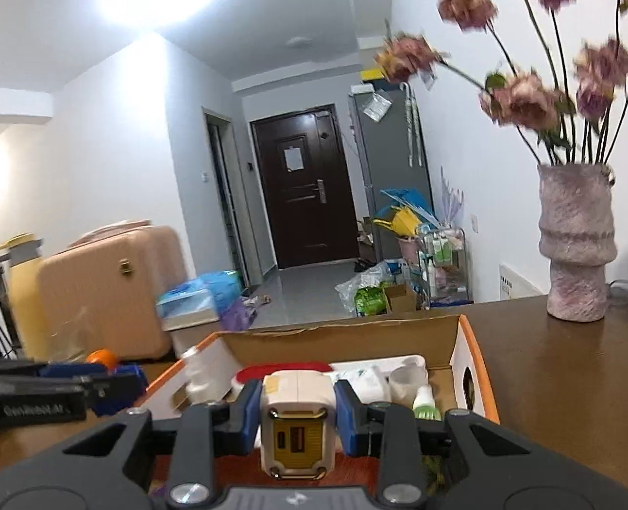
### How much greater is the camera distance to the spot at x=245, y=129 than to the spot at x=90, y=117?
roughly 1.98 m

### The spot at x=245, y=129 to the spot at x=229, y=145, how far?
roughly 0.66 m

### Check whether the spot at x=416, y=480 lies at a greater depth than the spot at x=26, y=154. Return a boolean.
false

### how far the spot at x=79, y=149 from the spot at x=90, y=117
roughly 0.33 m

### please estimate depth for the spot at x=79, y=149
roughly 2.79 m

